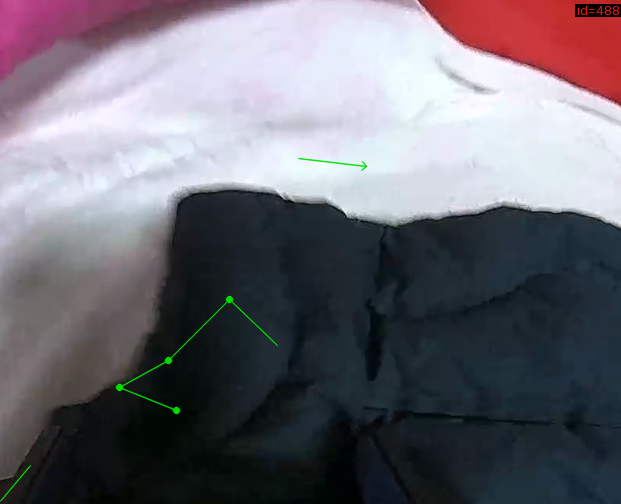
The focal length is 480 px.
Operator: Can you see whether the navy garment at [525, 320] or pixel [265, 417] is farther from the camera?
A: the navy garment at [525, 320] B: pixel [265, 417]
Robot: A
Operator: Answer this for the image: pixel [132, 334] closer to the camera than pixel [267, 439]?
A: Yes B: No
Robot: B
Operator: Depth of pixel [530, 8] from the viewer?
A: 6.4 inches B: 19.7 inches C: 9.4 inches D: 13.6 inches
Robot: B
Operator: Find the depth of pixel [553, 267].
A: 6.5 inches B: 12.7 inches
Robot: A
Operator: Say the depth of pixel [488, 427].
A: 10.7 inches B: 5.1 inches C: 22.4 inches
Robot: B
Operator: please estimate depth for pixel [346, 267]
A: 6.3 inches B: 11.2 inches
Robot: A
